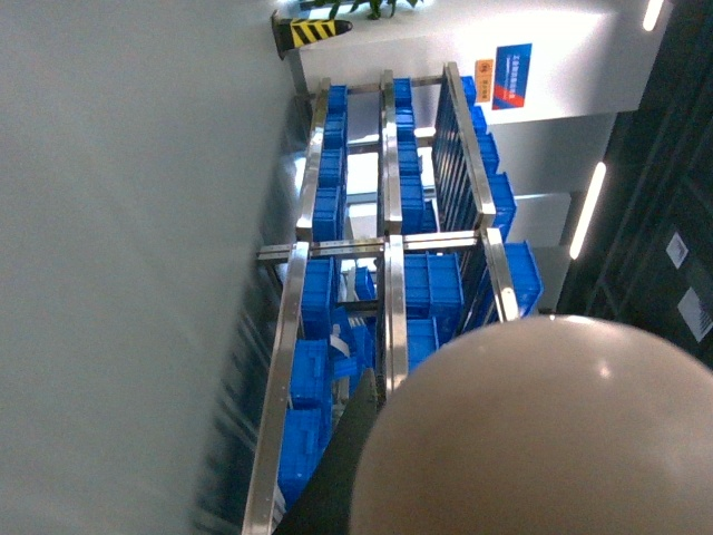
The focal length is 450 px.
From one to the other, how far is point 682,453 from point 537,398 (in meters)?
0.02

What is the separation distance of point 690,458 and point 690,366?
0.78 inches

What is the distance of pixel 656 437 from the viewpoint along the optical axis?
69mm

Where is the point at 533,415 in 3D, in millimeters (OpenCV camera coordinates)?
(27, 23, 74)

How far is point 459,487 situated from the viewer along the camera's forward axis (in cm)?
7.0

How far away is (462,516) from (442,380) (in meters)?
0.02

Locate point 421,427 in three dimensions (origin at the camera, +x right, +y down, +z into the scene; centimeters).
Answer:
(1.0, 2.7, 8.0)

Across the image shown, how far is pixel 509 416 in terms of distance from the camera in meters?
0.07

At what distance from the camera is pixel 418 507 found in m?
0.07

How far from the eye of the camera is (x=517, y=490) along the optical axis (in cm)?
6.8

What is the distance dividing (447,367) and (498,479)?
0.02 meters

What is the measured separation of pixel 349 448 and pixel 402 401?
0.056 ft

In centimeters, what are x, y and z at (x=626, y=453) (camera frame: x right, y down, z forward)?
(4.0, 2.8, 6.8)

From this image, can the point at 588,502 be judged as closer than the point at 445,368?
Yes

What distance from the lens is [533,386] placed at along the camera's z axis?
0.08 metres

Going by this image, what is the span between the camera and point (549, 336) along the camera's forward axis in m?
0.09

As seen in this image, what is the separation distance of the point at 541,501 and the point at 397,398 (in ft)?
0.11

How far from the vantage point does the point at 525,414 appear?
0.243 ft

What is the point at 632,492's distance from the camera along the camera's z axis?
6.6 centimetres

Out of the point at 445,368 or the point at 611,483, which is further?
the point at 445,368
